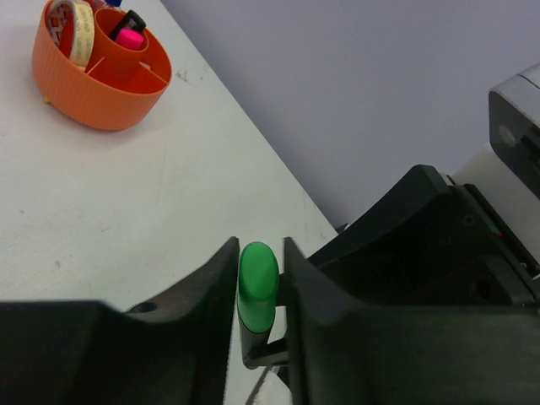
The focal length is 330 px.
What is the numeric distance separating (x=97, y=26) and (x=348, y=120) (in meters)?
0.449

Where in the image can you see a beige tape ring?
(78, 29)

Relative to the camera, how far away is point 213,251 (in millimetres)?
478

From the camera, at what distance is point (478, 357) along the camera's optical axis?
0.101 feet

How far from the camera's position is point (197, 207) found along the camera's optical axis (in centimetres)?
49.2

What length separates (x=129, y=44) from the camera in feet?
1.228

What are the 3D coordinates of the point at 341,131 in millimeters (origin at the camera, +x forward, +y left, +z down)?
(665, -133, -149)

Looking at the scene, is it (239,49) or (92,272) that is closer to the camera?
(92,272)

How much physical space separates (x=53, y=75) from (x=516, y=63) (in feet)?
2.090

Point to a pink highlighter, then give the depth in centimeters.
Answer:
(129, 38), 36.8 centimeters

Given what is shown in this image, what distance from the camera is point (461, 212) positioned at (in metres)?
0.141

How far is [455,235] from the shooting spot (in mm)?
141

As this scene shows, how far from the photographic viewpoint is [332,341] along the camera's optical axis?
0.146 ft

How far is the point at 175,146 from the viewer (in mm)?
517

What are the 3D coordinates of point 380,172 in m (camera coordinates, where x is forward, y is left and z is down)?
(0.667, -0.214, -0.066)

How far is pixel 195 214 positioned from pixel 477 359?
0.474 meters

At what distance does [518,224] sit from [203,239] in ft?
1.304

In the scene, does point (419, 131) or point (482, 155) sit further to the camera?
point (419, 131)

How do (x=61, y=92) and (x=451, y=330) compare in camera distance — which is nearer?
(x=451, y=330)
